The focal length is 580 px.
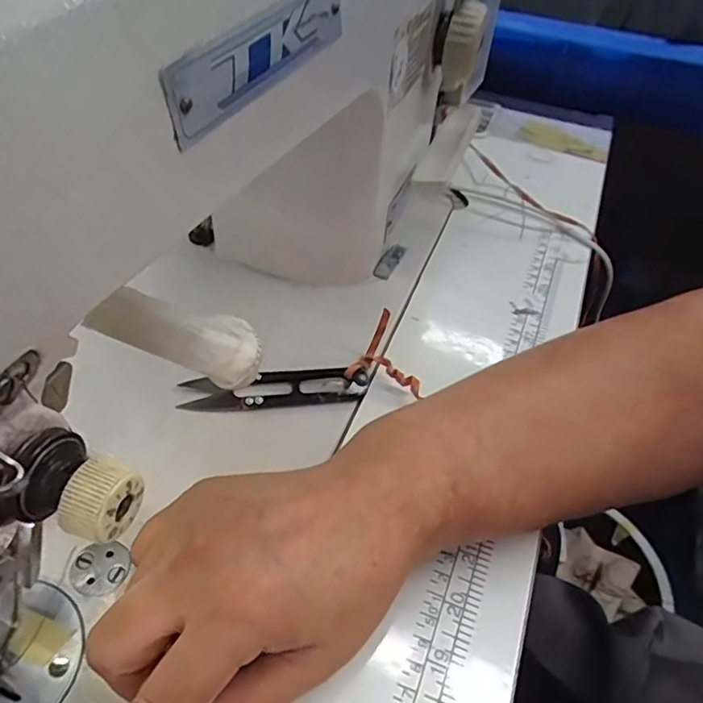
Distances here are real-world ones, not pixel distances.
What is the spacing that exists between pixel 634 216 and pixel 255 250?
0.653 metres

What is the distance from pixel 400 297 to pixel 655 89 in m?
0.400

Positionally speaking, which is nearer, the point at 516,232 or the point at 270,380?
the point at 270,380

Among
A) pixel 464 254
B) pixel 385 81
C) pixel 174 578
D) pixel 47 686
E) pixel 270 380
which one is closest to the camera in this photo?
pixel 174 578

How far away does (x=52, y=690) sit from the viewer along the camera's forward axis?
22.5 centimetres

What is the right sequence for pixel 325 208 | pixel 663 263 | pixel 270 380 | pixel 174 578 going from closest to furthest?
1. pixel 174 578
2. pixel 270 380
3. pixel 325 208
4. pixel 663 263

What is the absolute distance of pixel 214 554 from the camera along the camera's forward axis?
0.662 feet

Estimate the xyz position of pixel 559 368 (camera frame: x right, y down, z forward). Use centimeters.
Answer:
(9.9, 0.8, 27.9)

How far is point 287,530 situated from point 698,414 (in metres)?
0.199

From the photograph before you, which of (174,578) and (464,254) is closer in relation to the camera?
(174,578)

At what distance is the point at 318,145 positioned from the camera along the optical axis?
1.094 ft

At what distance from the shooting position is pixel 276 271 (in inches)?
15.28

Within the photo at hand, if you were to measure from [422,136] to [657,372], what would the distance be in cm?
24.7

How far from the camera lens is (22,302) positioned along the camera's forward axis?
13.0 centimetres

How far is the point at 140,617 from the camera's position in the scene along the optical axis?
0.664ft

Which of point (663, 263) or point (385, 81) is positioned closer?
point (385, 81)

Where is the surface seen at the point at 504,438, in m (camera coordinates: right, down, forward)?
(0.066, 0.037, 0.251)

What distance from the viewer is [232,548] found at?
0.204 metres

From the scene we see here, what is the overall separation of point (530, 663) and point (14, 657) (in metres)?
0.318

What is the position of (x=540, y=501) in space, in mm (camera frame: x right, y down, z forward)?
(82, 65, 253)

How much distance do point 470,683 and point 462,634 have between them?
1.9 cm

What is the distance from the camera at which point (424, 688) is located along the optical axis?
23.1 centimetres

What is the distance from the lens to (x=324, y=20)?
0.682 ft
